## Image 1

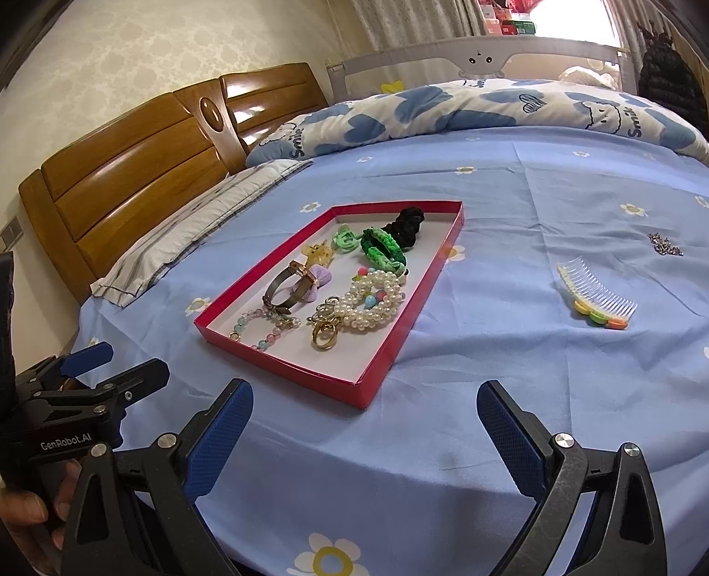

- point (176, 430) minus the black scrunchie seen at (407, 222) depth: -5 in
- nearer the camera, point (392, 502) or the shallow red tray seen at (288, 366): point (392, 502)
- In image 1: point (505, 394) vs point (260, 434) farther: point (260, 434)
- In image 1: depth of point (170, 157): 34 in
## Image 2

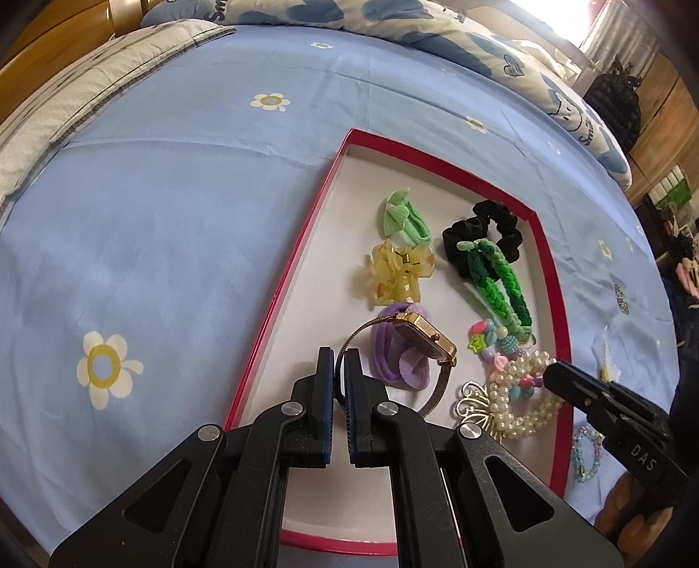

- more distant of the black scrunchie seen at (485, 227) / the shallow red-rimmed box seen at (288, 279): the black scrunchie
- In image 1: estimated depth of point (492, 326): 8 in
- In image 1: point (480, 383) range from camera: 6 in
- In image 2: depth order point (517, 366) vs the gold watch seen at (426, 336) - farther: point (517, 366)
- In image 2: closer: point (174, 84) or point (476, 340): point (476, 340)
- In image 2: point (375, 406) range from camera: 3 in
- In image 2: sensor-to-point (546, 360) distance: 5 in
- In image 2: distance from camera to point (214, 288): 6 in
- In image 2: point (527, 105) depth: 21 in
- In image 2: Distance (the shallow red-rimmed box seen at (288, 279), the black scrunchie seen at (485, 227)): 7 in
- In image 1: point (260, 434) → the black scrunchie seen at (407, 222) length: 11 in
